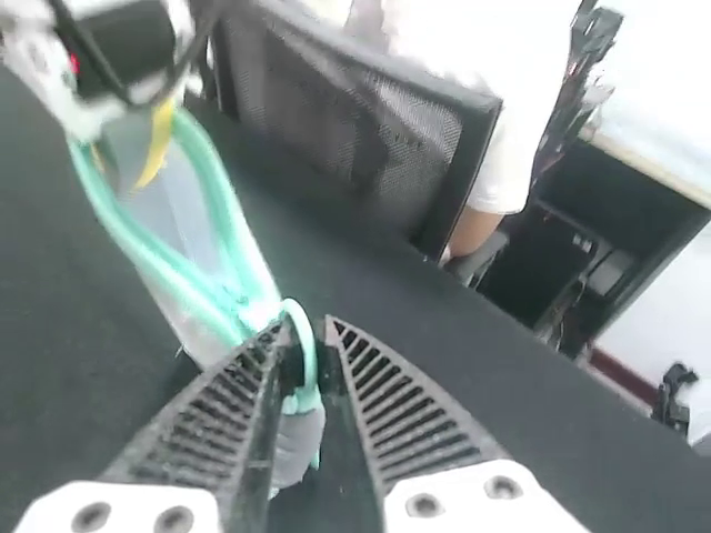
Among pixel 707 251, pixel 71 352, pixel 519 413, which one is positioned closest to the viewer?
pixel 71 352

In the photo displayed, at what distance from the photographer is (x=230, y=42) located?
2.112 ft

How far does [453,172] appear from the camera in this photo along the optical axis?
608 mm

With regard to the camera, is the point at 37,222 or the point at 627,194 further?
the point at 627,194

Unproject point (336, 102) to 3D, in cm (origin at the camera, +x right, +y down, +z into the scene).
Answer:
(-1.6, -19.3, 62.2)

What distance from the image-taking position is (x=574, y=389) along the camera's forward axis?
0.450 meters

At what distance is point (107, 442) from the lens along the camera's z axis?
27.8cm

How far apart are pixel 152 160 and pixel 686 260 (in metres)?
1.843

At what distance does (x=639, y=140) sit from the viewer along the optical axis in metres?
1.464

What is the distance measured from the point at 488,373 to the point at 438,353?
0.046m

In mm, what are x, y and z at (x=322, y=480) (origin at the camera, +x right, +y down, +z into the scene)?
(-16, 133, 305)

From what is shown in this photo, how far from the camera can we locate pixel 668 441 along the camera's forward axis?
17.12 inches

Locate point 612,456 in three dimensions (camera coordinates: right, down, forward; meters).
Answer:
(0.208, 0.156, 0.400)

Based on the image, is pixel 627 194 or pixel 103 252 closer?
pixel 103 252

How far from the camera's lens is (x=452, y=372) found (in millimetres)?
417

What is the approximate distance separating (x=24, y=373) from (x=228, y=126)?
1.399 ft

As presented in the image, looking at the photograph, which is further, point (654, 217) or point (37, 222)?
point (654, 217)

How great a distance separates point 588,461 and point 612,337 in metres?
1.681

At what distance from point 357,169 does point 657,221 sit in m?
1.337

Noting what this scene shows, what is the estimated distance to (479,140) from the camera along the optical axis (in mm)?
561

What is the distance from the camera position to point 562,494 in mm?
356

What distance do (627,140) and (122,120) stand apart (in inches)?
63.42

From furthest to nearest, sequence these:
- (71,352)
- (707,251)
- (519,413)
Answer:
(707,251), (519,413), (71,352)
